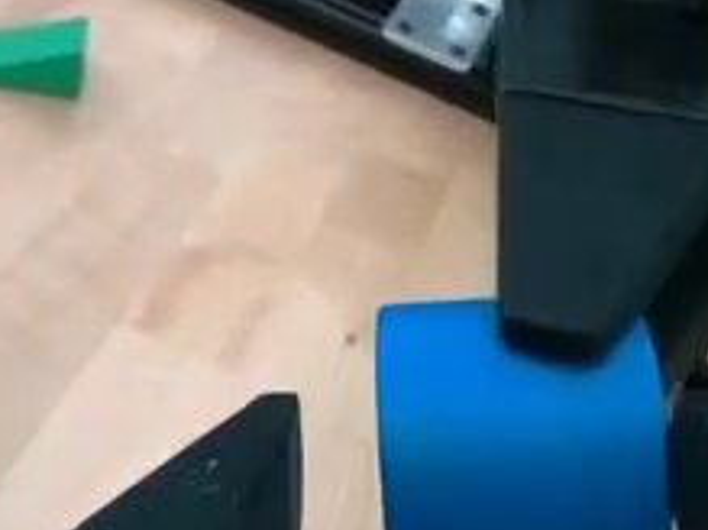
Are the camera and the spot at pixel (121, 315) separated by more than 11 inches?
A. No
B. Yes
B
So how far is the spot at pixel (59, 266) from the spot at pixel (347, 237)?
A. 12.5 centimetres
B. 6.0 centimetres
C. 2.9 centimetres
A
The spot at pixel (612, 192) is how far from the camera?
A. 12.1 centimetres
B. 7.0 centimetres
A
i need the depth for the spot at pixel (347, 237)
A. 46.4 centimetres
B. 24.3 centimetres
A
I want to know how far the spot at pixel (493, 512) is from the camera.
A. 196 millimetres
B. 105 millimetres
B
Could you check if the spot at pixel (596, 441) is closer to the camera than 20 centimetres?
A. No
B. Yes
B
